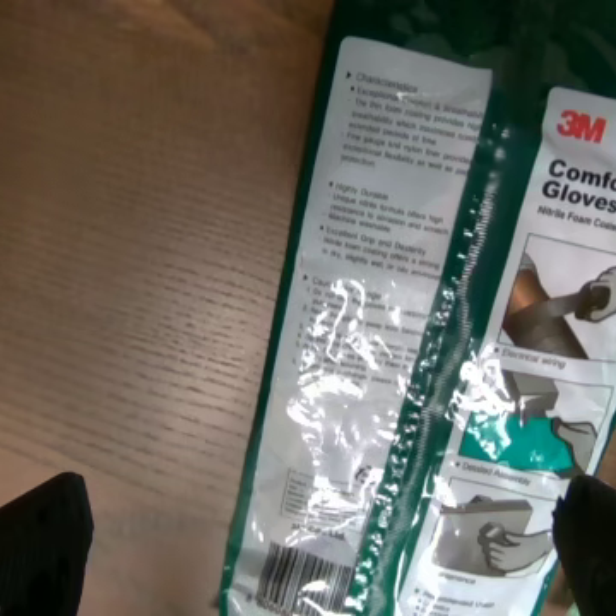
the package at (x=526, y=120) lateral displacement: right by 0.067 m
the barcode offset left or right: left by 0.007 m
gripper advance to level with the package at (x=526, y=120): 0.116 m
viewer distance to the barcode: 0.229 m
